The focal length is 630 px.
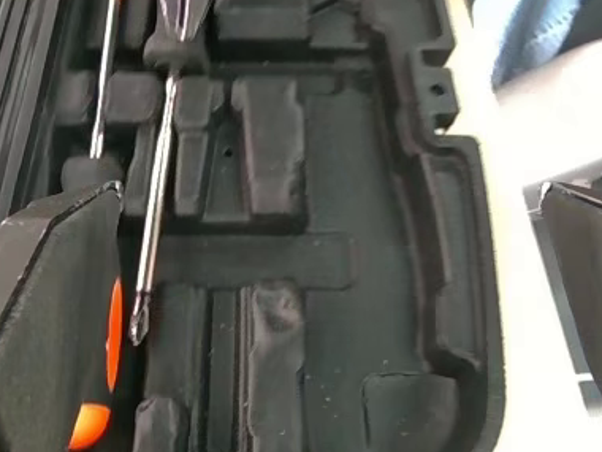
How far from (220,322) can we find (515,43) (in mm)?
894

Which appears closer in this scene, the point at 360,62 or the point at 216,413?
the point at 216,413

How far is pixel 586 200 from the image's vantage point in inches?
3.63

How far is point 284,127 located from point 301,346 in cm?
7.0

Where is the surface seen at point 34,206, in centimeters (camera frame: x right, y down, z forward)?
(-3.7, -0.3, 8.5)

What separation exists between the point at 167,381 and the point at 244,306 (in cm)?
3.0

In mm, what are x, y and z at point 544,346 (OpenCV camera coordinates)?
(74, 37, 198)

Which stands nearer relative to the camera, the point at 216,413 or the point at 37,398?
the point at 37,398

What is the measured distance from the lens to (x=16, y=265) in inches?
2.76

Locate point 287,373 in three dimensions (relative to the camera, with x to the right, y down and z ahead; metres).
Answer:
(-0.004, 0.038, 0.167)

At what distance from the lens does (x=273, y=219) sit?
0.195 m

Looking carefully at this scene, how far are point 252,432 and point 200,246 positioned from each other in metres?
0.061

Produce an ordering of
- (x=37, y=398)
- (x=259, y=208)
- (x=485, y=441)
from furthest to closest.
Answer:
(x=259, y=208)
(x=485, y=441)
(x=37, y=398)

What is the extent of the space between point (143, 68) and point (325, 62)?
2.66 inches

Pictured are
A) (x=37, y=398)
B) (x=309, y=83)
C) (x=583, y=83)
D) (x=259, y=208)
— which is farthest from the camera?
(x=583, y=83)

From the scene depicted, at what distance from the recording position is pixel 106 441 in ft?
0.541

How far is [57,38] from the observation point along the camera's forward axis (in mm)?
213

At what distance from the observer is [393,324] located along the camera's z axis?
0.192m

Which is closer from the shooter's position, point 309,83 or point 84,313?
point 84,313

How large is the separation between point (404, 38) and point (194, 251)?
0.105 m

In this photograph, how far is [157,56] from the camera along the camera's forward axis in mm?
211

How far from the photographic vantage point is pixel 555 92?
408 millimetres

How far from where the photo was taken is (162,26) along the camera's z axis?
21.6 centimetres
